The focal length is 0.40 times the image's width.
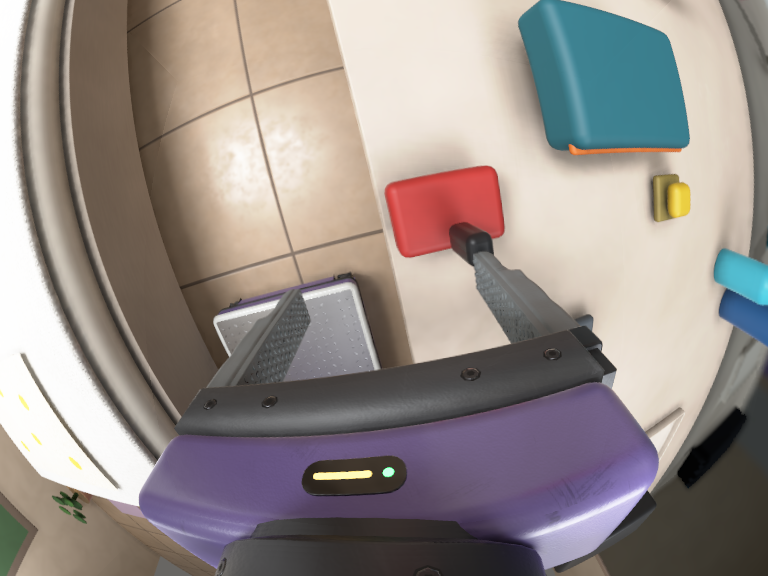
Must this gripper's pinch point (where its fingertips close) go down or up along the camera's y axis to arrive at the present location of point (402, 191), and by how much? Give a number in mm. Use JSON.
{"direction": "up", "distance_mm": 70}

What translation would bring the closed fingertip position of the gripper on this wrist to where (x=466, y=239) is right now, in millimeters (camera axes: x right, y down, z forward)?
(47, -30, -8)

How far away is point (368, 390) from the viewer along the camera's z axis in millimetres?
69

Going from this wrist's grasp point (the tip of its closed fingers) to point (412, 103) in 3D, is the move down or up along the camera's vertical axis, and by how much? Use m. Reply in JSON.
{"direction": "up", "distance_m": 0.158}

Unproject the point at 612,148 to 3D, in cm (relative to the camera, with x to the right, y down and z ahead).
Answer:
(18.7, -11.4, 18.2)

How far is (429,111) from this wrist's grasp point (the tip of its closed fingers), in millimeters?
164

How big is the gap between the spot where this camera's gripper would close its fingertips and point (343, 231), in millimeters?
892

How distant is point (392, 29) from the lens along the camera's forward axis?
0.20 metres

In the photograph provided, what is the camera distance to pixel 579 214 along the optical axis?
27.4 cm

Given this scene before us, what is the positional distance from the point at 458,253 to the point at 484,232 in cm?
2.8

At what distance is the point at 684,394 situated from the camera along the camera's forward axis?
1.457 ft

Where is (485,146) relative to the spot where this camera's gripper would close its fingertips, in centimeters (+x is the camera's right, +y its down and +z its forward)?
(8.9, -12.8, 5.9)

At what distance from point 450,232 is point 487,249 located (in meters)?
0.04

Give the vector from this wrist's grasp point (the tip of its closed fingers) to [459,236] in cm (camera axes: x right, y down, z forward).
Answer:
(4.5, -3.3, 0.3)

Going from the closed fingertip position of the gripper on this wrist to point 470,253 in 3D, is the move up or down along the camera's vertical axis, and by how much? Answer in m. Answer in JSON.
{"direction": "up", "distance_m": 0.021}

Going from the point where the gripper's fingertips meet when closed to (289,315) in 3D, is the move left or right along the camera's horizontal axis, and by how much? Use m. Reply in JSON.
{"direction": "left", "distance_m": 0.055}

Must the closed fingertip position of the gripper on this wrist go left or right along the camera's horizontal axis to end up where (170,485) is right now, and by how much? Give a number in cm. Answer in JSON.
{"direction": "left", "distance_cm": 4.9}

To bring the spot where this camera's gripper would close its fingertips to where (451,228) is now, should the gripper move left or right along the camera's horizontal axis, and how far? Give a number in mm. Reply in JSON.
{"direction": "right", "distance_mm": 44}

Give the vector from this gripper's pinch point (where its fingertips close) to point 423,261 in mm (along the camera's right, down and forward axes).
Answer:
(34, -25, 93)

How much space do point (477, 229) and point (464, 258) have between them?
0.066 ft
